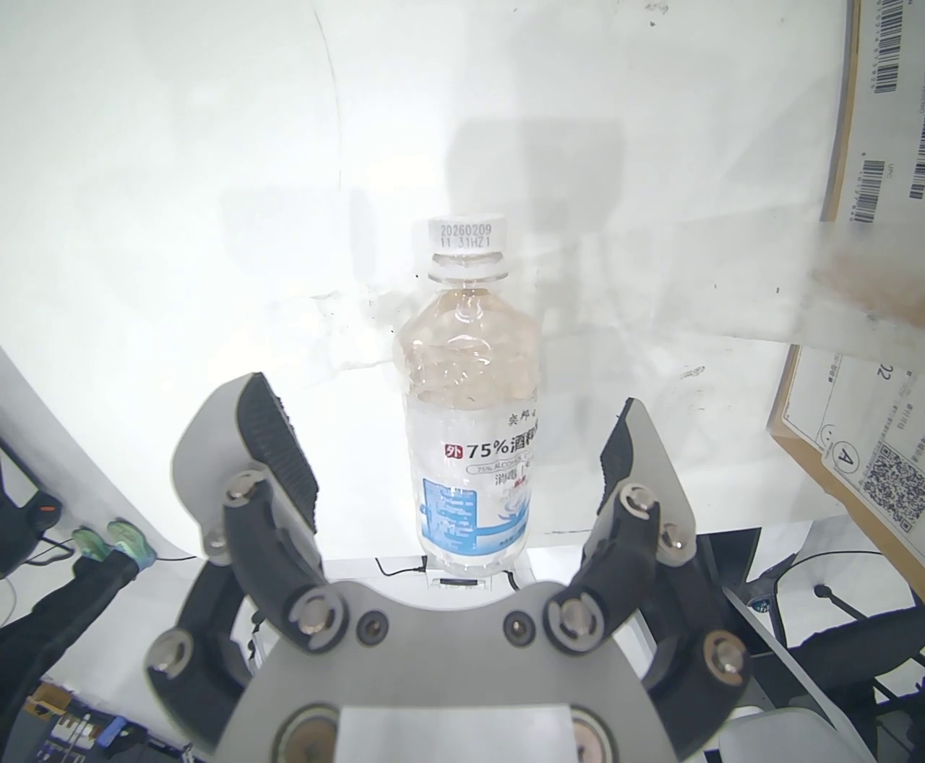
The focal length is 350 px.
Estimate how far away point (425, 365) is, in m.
0.14
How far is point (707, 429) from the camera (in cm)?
20.6
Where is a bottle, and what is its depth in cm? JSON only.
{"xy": [467, 356], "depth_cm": 13.2}
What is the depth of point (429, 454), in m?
0.15
